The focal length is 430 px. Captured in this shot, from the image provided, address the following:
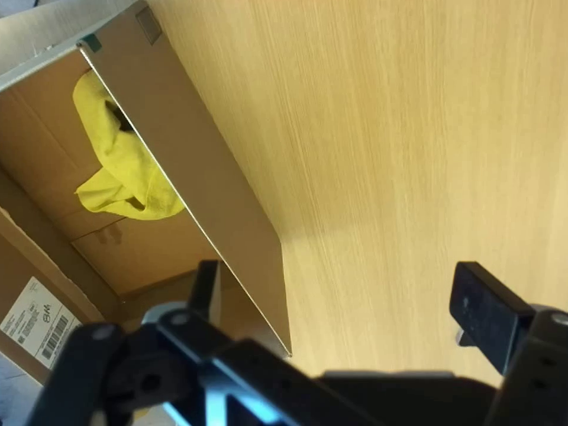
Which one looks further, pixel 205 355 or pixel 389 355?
pixel 389 355

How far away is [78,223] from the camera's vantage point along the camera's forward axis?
0.76m

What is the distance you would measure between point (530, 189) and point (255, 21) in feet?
1.82

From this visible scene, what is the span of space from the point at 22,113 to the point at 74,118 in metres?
0.08

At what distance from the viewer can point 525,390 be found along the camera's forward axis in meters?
0.09

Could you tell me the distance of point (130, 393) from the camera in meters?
0.11

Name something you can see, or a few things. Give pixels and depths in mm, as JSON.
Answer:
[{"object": "box", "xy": [213, 190], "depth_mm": 559}, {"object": "towel", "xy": [130, 172], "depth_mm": 653}, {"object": "white label", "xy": [39, 322], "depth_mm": 640}]

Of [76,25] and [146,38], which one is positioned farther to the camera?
[76,25]

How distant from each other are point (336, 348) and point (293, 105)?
0.60m

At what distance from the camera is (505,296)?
134 mm

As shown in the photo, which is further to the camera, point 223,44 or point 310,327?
point 310,327

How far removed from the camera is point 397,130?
71.1 centimetres

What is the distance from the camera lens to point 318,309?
0.94 metres

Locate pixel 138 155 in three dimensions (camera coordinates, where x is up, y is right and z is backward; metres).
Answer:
(0.087, -0.219, -0.639)

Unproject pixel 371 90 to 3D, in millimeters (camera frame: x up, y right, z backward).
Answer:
(186, 133, -671)

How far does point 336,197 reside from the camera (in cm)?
77.9

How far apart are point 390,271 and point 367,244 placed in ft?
0.29

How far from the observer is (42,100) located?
63.3 cm
